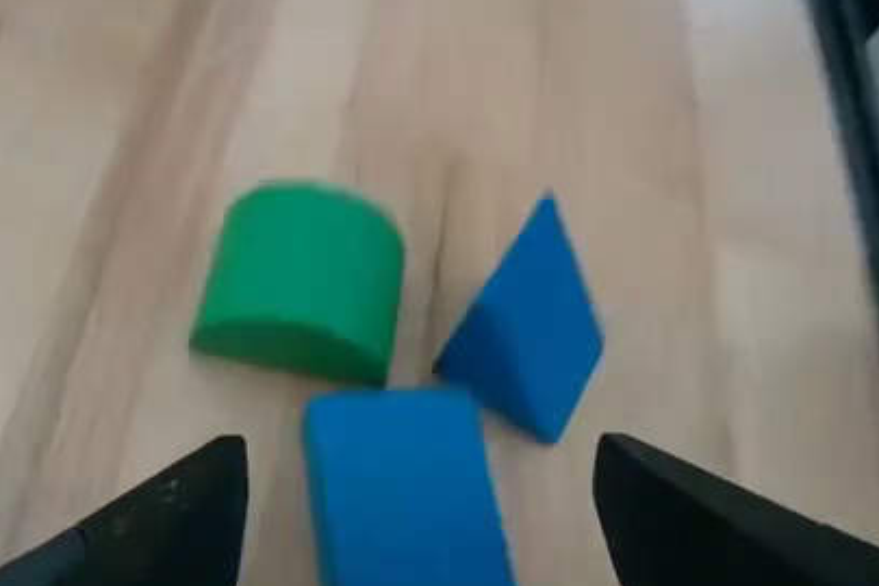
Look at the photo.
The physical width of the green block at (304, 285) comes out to 1.4 in.
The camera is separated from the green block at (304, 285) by 4.8 in.
